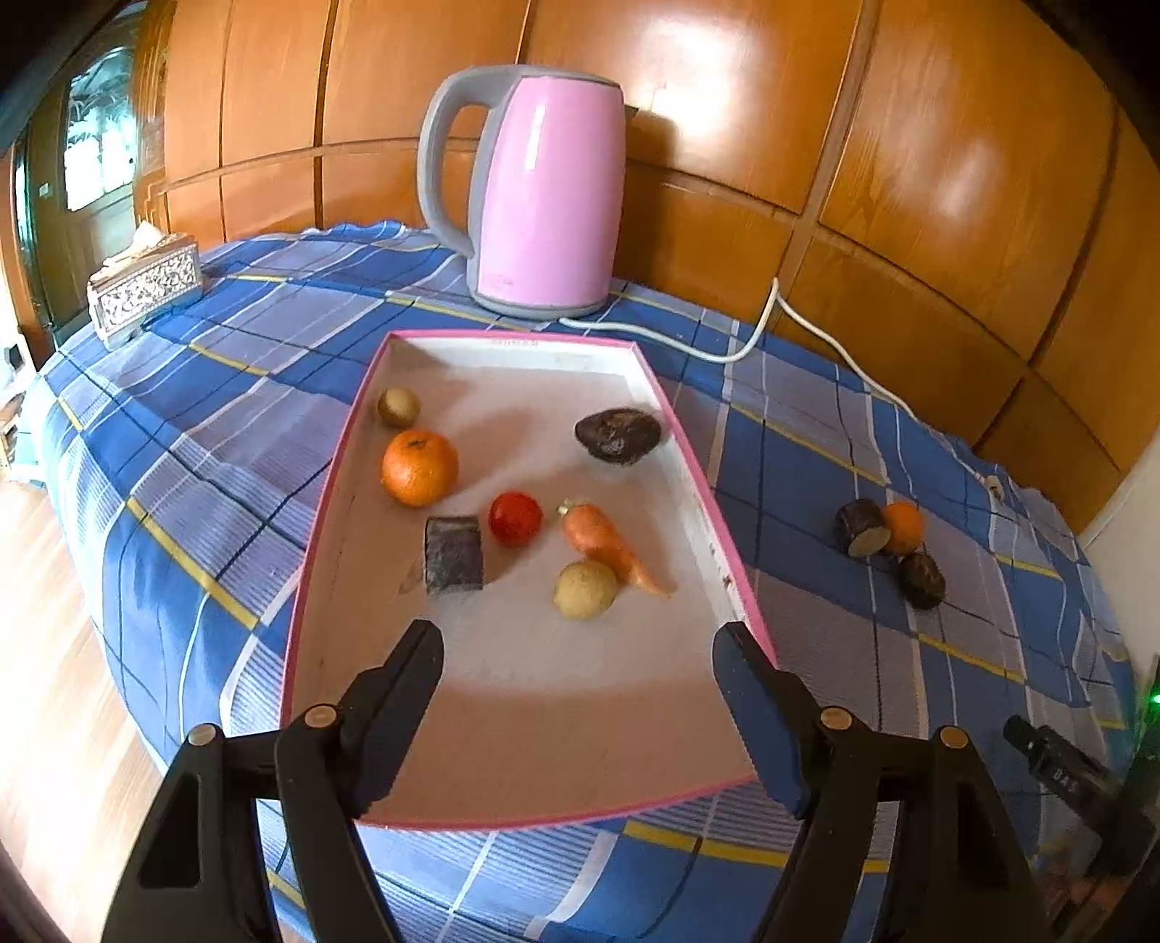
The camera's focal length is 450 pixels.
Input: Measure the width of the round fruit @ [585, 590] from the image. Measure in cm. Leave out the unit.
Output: 2.5
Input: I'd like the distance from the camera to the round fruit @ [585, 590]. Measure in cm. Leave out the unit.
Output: 18.3
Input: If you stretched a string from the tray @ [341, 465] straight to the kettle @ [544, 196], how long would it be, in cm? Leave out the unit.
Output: 27.7
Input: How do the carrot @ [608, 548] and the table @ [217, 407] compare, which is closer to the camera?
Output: carrot
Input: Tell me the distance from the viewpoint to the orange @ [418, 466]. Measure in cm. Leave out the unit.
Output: 20.0
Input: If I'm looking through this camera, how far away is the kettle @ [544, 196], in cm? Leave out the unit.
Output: 30.9
